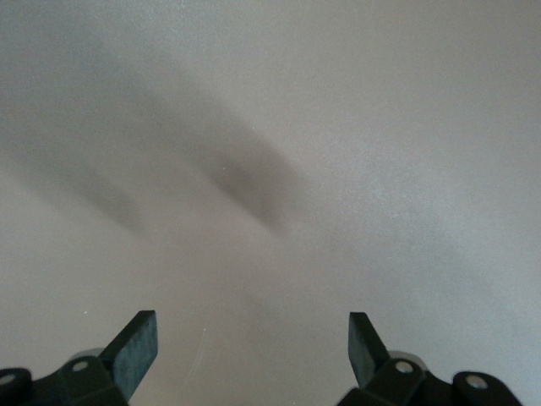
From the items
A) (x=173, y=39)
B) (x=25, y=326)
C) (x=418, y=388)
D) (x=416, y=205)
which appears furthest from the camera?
(x=25, y=326)

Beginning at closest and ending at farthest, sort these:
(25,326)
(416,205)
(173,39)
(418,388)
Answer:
(418,388) → (173,39) → (416,205) → (25,326)

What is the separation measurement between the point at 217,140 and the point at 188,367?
7.04 inches

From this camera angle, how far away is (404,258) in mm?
229

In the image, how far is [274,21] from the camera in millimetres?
180

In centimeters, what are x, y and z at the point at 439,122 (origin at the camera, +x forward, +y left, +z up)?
(19.9, -10.2, 5.2)

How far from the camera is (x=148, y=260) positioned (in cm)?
22.5

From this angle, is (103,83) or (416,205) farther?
(416,205)

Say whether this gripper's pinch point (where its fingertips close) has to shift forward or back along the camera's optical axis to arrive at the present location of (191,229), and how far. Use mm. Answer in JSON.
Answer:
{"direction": "forward", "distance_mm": 54}

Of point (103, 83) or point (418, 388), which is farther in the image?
point (103, 83)

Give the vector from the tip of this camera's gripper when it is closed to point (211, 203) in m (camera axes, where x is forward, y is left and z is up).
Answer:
(0.049, 0.030, 0.064)

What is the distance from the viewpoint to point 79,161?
20.2 centimetres

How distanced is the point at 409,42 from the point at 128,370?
8.38 inches

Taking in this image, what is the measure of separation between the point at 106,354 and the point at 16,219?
0.153 m

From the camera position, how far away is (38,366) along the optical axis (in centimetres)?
25.2

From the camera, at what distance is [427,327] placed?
0.819 ft

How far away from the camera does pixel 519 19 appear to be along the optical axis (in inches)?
7.15

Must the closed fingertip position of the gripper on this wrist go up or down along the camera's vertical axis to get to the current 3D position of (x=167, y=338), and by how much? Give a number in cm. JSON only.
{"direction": "down", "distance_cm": 3.8}

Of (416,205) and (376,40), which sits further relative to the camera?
(416,205)

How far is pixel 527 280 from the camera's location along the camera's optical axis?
0.237 meters

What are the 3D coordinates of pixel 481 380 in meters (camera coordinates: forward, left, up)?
(0.096, -0.062, -0.052)

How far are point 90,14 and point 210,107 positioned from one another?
0.079 metres

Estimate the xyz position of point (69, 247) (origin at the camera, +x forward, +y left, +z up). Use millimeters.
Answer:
(220, 138, -28)

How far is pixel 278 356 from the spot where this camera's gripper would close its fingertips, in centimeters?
10.7

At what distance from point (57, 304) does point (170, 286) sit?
0.274 ft

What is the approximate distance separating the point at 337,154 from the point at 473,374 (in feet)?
0.445

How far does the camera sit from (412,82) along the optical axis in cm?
19.1
